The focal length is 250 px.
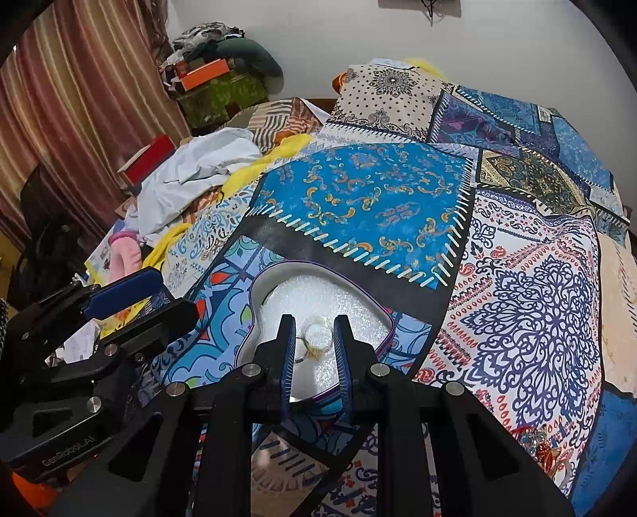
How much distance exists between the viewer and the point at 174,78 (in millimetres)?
1037

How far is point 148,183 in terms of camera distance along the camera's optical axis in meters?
0.646

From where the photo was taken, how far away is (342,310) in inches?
6.33

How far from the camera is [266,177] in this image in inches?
10.80

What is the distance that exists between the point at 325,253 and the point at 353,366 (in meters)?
0.140

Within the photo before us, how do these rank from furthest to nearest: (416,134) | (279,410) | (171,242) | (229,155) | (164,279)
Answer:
1. (229,155)
2. (171,242)
3. (416,134)
4. (164,279)
5. (279,410)

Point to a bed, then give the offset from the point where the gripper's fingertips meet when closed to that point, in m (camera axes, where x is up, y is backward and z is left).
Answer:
(358, 191), offset (0.112, -0.117, -0.049)

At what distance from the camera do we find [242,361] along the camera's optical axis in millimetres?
136

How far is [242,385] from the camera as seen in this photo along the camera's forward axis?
6.8 cm

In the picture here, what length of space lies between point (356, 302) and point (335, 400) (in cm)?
6.6

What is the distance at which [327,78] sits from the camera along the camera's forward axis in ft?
3.887

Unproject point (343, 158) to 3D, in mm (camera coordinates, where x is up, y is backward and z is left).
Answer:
(123, -269, -39)

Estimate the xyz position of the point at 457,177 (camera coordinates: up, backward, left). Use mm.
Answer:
(104, -249, -180)

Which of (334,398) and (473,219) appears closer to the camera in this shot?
(334,398)

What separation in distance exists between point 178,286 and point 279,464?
0.232 metres

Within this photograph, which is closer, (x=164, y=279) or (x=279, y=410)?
(x=279, y=410)

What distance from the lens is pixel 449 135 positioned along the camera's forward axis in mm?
399

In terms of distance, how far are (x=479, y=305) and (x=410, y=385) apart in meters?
0.123

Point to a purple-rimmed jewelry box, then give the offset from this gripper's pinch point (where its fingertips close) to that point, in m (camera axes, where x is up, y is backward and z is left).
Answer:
(384, 318), offset (0.003, -0.013, -0.044)
